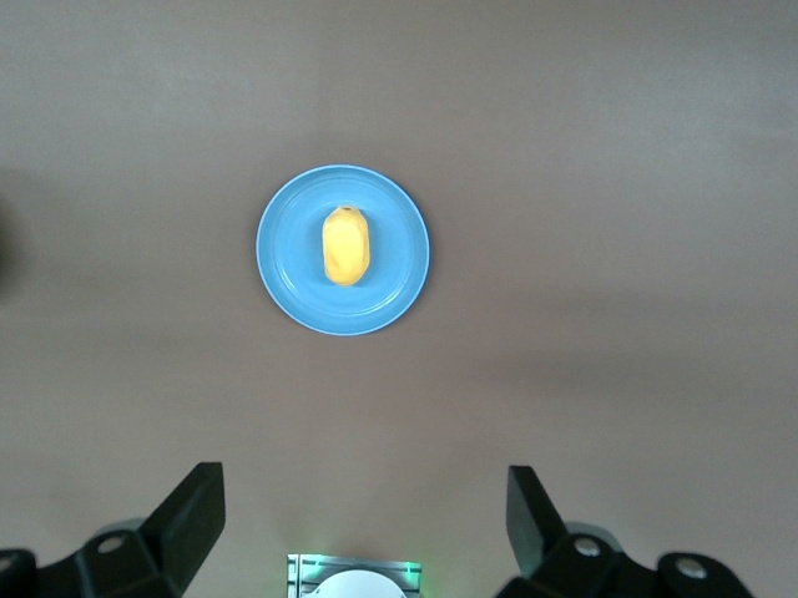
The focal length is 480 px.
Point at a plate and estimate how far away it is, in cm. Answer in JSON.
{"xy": [281, 279], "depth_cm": 57.0}
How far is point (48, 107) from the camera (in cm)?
53.4
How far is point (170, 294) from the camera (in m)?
0.59
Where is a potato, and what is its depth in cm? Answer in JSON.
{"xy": [346, 244], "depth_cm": 51.5}
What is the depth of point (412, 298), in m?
0.57
